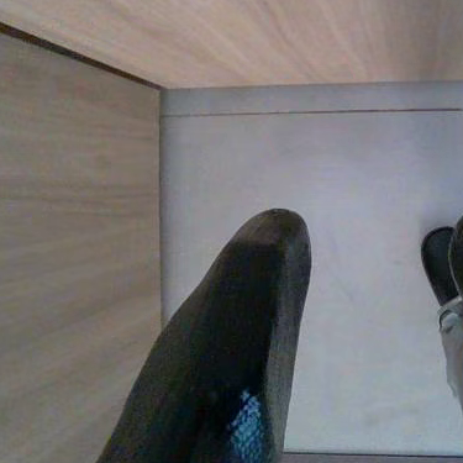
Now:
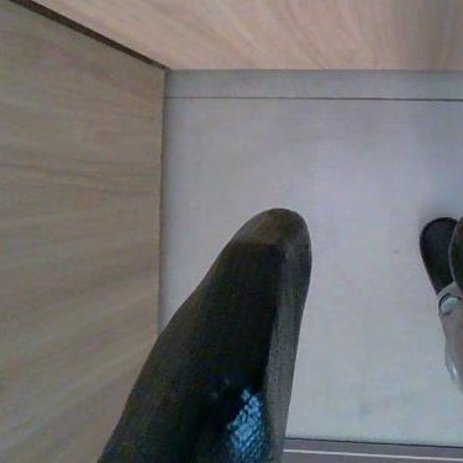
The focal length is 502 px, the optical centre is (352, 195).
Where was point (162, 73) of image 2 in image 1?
[157, 93]
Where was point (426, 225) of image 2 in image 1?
[427, 235]
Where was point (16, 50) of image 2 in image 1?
[10, 81]
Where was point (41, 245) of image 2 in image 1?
[41, 273]
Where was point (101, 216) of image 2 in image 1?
[101, 240]
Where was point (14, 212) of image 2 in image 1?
[13, 243]
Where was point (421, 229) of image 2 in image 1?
[422, 239]
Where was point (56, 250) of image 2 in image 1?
[56, 277]
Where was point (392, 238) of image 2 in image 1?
[392, 250]
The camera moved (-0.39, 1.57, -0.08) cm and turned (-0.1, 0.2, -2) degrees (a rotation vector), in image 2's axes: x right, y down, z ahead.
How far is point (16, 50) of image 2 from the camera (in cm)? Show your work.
Match in image 1: (10, 81)
Lens distortion: small
Corrected for the turn = (10, 81) rotated by (0.1, -0.2, 2) degrees = (12, 68)
Disparity in y = 68 - 50 = 18 px
Pixels from centre = 68 - 195 = -127 px
Depth = (focal length × move down - pixels from centre × move ahead) / disparity = (502 × 1.57 - (-127) × (-0.08)) / 18 = (788.14 - 10.16) / 18 = 777.98 / 18 = 43.2 cm
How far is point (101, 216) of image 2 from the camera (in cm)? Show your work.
Match in image 1: (101, 240)
Lens distortion: small
Corrected for the turn = (101, 240) rotated by (0.1, -0.2, 2) degrees = (97, 230)
Disparity in y = 230 - 216 = 14 px
Pixels from centre = 230 - 195 = 35 px
Depth = (focal length × move down - pixels from centre × move ahead) / disparity = (502 × 1.57 - 35 × (-0.08)) / 14 = (788.14 - (-2.8)) / 14 = 790.94 / 14 = 56.5 cm
